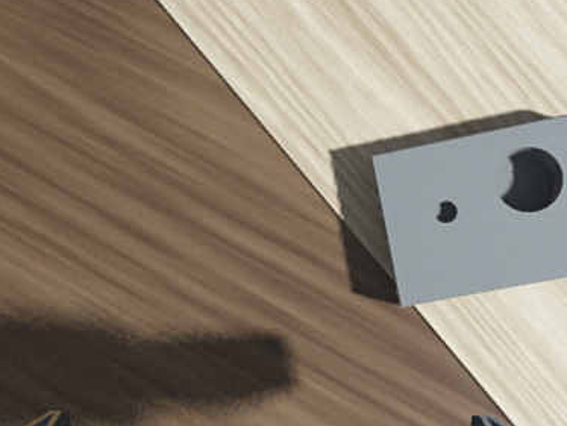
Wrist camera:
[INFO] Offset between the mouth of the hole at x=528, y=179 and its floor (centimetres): 1.1 cm
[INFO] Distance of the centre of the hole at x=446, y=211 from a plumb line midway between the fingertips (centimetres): 7.5 cm
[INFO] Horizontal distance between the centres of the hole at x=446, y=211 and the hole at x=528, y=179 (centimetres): 2.5 cm
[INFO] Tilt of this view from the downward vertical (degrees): 9°
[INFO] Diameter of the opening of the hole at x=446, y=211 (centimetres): 0.7 cm
